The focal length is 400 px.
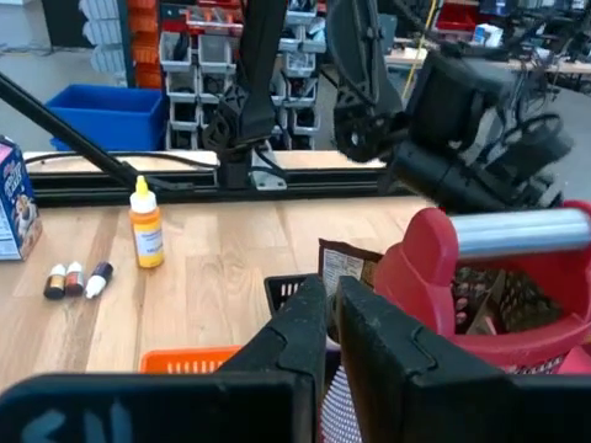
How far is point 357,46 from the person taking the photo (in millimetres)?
386

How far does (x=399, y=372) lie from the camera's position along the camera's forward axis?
6.0 centimetres

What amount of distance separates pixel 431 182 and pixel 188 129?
222.1 cm

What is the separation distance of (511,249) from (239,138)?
1.392ft

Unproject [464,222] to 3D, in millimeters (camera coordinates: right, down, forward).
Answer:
(84, 0, 199)

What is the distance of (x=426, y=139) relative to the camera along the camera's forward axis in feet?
1.203

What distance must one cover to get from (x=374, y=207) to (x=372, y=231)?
76 mm

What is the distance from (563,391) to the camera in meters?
0.035

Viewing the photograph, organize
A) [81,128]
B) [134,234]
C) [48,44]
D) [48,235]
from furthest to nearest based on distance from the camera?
[48,44], [81,128], [48,235], [134,234]

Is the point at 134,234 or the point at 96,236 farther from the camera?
the point at 96,236

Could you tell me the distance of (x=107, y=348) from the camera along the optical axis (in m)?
0.389

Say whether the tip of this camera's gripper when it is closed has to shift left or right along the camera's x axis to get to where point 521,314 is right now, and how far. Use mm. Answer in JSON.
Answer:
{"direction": "right", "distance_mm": 141}

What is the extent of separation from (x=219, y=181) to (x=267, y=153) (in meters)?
0.123

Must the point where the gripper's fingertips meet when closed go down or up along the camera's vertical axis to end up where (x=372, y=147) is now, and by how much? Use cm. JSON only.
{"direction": "up", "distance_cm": 9.3}

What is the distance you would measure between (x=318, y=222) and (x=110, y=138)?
5.789ft

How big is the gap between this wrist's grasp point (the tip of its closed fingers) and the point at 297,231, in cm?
48.1

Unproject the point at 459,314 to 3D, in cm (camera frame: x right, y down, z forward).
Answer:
(12.9, 7.3, 31.2)

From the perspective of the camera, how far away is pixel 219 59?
2.167m

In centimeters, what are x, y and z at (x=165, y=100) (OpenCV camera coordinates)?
(-76.8, -71.6, 233.9)

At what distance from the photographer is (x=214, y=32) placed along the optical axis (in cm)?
208.5

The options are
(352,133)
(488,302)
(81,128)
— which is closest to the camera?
(488,302)

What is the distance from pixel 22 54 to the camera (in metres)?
3.593

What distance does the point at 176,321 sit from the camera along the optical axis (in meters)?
0.428

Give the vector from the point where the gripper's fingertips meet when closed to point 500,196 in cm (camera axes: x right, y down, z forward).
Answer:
(16.6, -4.1, 23.2)

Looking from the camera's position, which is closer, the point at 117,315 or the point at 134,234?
the point at 117,315

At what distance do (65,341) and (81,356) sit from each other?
1.05 inches

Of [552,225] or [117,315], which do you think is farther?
[117,315]
